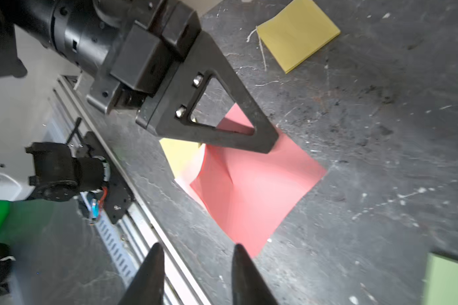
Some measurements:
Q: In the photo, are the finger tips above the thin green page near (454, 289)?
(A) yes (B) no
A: A
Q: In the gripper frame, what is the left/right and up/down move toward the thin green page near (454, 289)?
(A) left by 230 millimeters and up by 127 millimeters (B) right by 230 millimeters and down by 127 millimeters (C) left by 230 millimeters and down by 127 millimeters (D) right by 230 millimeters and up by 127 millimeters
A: B
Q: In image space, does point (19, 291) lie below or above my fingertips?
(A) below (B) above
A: A
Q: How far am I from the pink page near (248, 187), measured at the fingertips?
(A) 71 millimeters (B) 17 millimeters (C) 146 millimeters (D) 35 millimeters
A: A
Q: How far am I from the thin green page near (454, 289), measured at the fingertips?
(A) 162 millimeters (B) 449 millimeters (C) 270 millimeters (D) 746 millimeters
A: C
